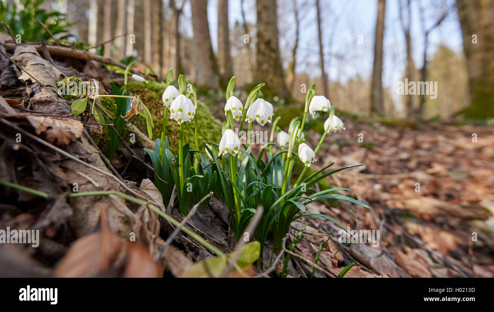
larger camera distance the dry curled leaf near (x=91, y=253) or the fallen brown leaf near (x=57, y=128): fallen brown leaf
